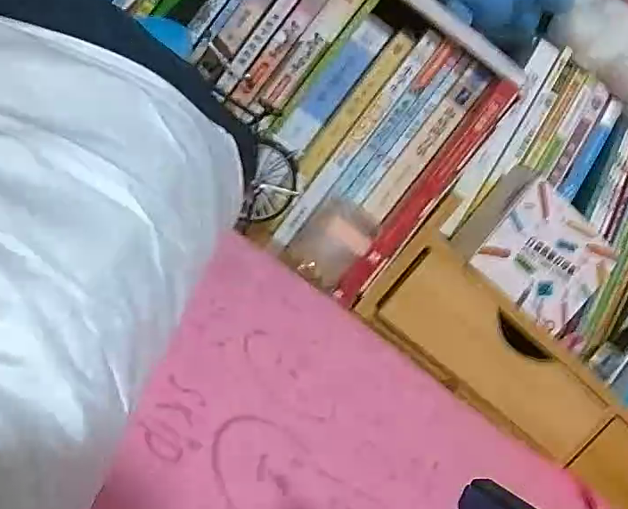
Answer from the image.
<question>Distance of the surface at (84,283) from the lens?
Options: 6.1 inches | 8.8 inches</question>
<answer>6.1 inches</answer>
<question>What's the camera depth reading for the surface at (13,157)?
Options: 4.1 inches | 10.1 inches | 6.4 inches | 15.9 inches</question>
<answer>6.4 inches</answer>
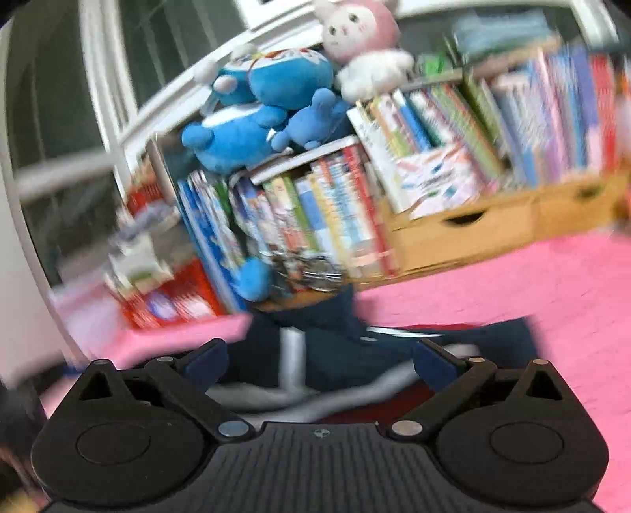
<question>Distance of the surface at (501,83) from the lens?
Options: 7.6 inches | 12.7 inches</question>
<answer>12.7 inches</answer>
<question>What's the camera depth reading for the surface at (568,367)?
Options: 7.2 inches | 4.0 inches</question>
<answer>7.2 inches</answer>
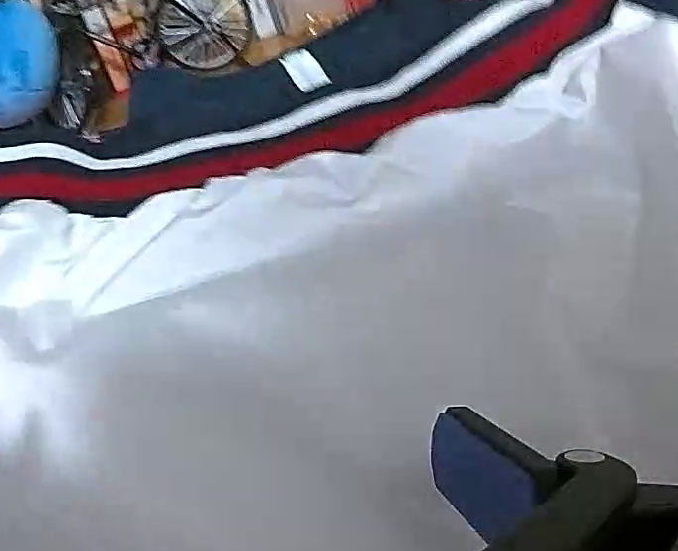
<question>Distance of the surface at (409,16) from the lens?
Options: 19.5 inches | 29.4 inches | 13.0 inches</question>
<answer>13.0 inches</answer>
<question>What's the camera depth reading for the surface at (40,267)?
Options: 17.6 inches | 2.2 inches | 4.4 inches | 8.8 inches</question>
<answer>8.8 inches</answer>
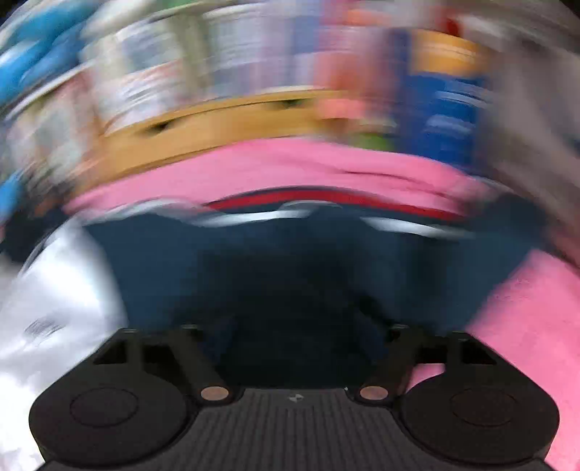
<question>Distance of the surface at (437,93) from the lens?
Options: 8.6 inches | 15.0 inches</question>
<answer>8.6 inches</answer>
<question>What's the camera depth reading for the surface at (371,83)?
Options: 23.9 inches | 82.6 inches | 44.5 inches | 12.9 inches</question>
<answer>12.9 inches</answer>
